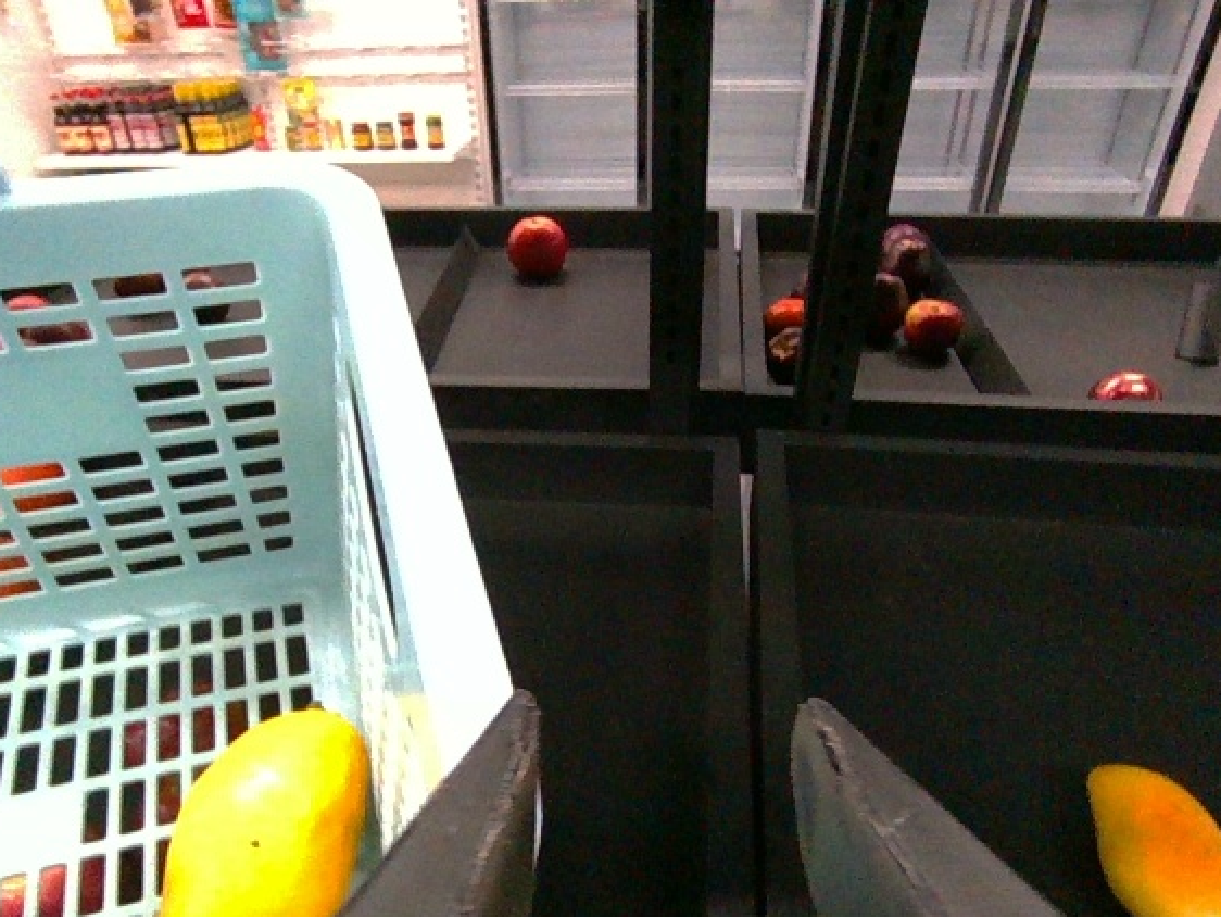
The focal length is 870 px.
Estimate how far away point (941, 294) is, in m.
1.33
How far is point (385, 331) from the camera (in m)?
0.25
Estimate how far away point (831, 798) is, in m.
0.09
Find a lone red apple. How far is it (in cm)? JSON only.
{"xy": [533, 244], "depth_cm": 143.2}
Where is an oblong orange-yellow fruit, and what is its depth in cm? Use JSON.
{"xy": [1169, 859], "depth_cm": 48.3}
